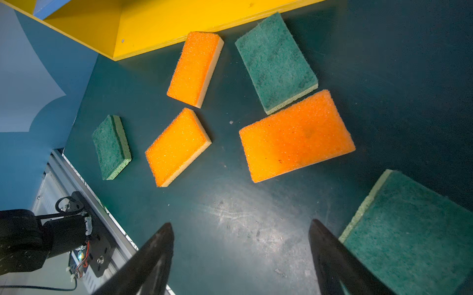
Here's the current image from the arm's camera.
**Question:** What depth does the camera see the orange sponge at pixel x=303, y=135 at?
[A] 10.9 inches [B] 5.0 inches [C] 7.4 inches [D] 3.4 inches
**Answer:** C

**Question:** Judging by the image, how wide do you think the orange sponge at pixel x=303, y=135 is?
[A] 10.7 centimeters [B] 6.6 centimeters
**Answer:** B

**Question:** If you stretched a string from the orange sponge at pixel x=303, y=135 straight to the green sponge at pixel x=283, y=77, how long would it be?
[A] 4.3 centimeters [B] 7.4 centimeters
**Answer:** B

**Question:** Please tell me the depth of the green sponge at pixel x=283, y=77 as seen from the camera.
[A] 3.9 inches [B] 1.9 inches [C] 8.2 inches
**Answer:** C

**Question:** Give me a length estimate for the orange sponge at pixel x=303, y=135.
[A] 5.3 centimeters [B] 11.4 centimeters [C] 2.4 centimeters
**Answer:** B

